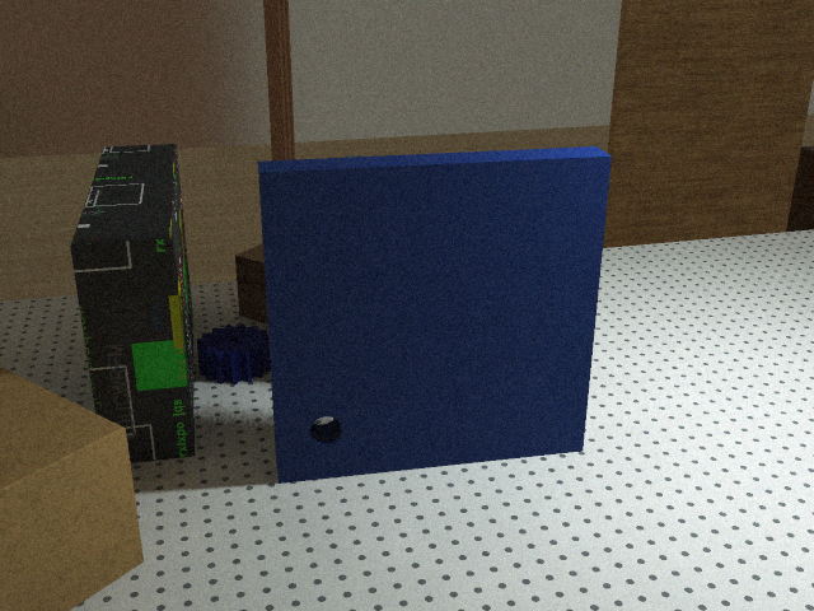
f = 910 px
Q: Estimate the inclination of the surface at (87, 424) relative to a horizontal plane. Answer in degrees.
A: 0
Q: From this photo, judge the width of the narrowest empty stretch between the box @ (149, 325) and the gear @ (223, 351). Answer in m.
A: 0.004
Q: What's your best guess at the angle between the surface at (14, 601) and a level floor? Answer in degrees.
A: 90
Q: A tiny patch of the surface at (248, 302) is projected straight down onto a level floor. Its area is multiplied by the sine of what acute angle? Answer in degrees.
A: 0
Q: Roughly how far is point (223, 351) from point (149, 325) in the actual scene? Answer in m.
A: 0.123
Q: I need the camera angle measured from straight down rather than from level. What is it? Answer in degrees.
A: 66
